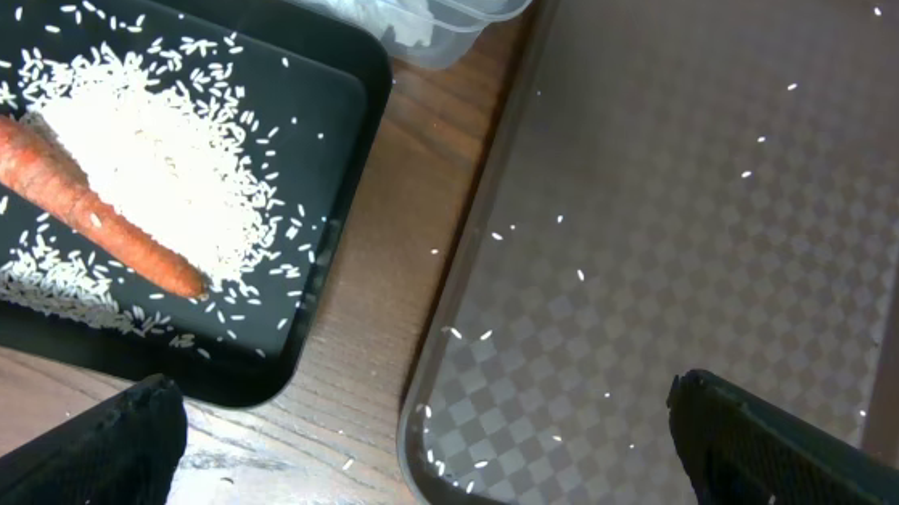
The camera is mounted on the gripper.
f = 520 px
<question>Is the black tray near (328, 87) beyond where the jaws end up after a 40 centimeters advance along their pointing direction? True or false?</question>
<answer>false</answer>
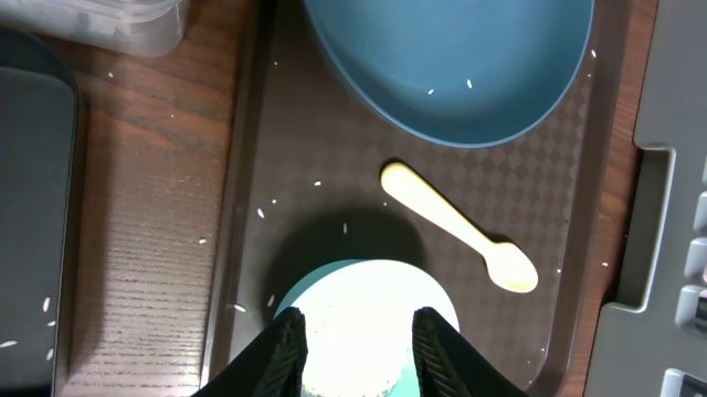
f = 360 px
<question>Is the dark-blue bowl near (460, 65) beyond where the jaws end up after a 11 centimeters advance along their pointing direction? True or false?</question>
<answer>true</answer>
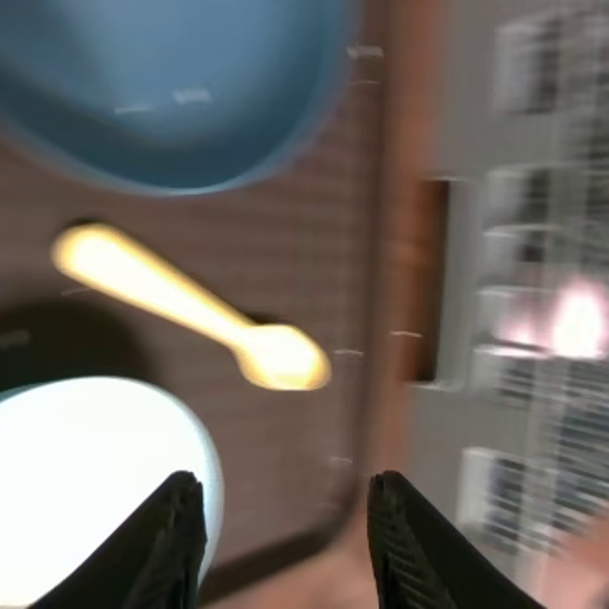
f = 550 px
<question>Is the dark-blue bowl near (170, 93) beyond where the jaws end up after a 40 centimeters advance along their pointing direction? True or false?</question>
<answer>false</answer>
